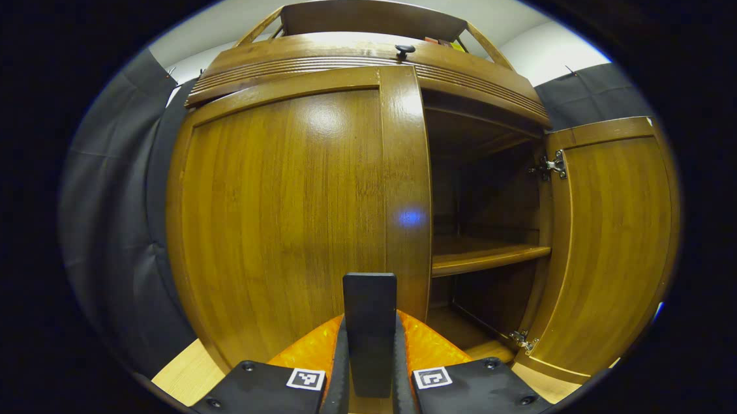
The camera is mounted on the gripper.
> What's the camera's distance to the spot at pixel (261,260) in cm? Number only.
15.8
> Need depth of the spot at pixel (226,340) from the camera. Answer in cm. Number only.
15.1
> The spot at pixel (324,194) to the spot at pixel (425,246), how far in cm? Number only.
8.8
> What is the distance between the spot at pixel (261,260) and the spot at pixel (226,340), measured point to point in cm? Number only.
14.2
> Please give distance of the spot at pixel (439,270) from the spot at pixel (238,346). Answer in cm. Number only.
26.3
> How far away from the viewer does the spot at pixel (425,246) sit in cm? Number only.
13.6
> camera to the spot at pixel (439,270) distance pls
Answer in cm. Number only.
23.1
